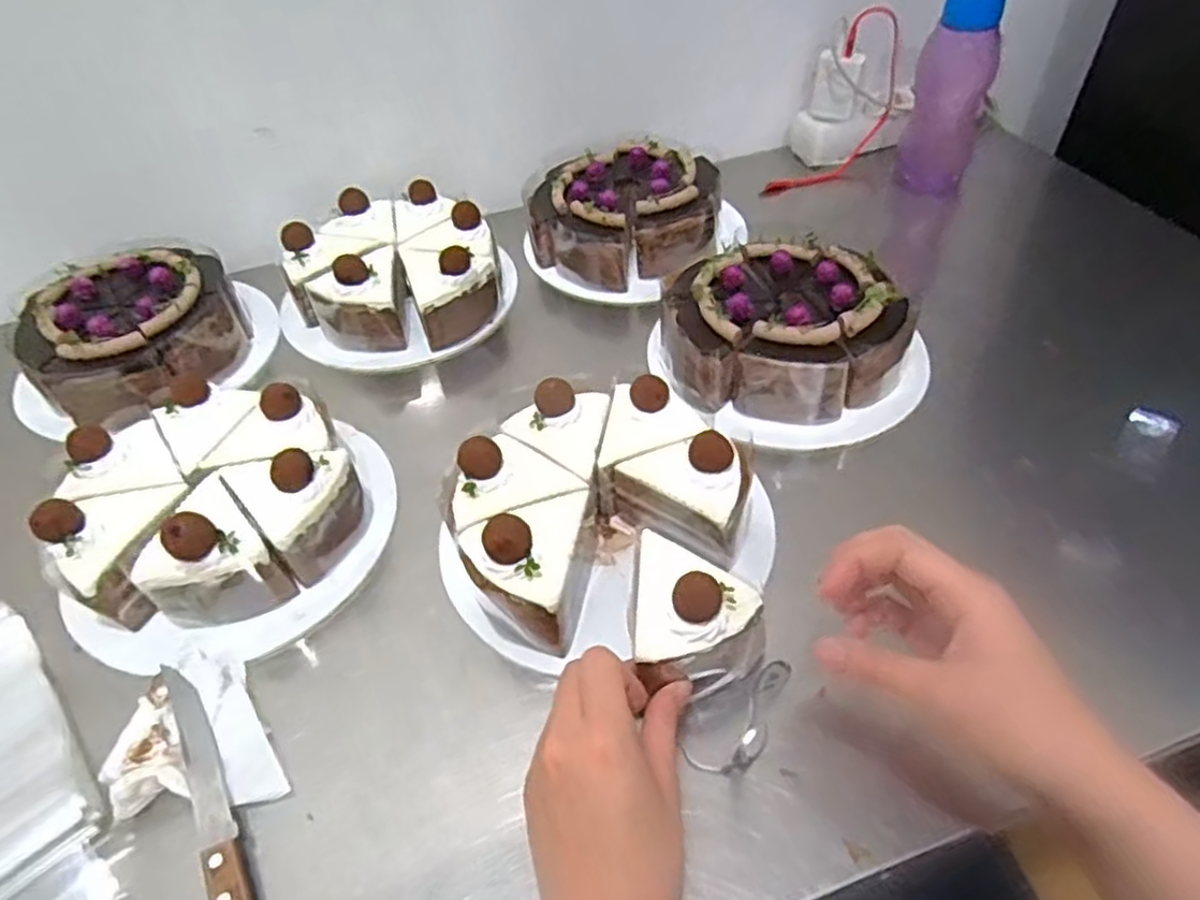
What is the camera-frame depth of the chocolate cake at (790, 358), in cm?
56.3
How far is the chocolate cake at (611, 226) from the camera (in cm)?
69.8
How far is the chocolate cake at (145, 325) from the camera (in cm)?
60.3
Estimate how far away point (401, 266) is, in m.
0.617
